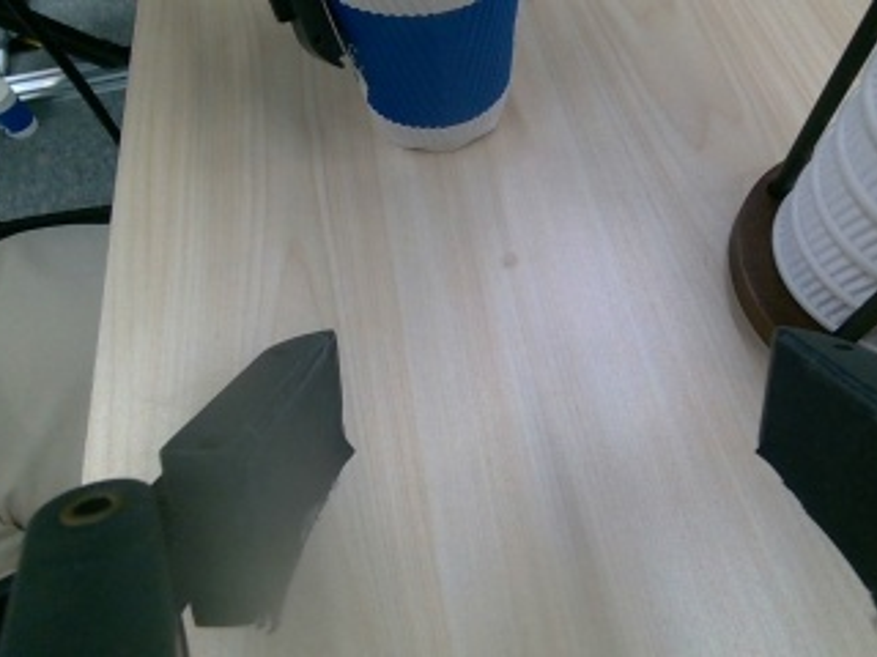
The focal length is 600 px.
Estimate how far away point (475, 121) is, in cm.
23.4
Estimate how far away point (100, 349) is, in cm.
20.7
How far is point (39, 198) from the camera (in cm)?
112.9
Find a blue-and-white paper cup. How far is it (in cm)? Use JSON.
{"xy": [431, 47], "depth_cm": 19.7}
